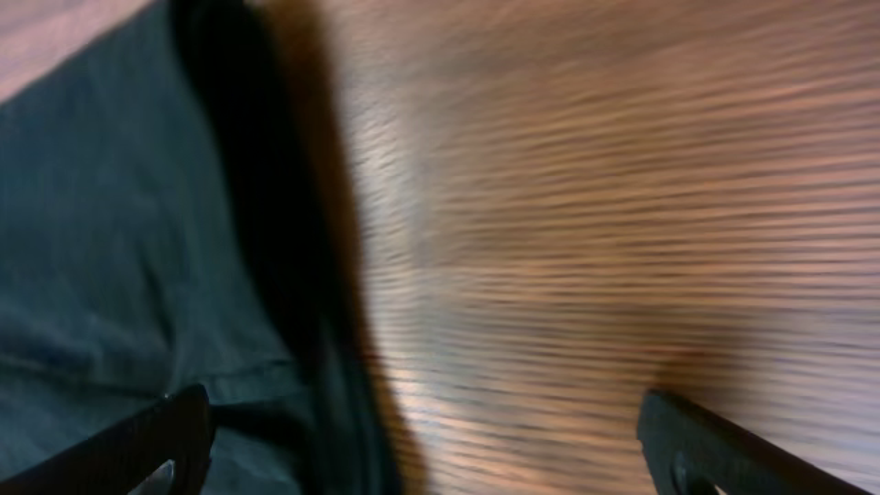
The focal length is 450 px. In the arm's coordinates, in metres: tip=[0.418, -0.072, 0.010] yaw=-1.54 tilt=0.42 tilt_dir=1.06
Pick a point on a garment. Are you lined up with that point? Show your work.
Garment: pixel (172, 290)
Going straight down, the gripper lands at: (464, 367)
Error right in the image ~ -0.097 m
Error up in the image ~ 0.009 m
Image right, in the arm's axes = (cos(yaw), sin(yaw)) = (cos(-1.54), sin(-1.54)) = (0.031, -1.000)
Image up, in the arm's axes = (-sin(yaw), cos(yaw)) = (1.000, 0.031)
Move = error right * image right + error up * image up = -0.097 * (0.031, -1.000) + 0.009 * (1.000, 0.031) = (0.006, 0.097) m
New position = tip + move = (0.418, -0.072) + (0.006, 0.097) = (0.424, 0.025) m
Length of the move = sqrt(0.006**2 + 0.097**2) = 0.097 m
Lined up (within 0.02 m)? 0.097 >= 0.02, so no
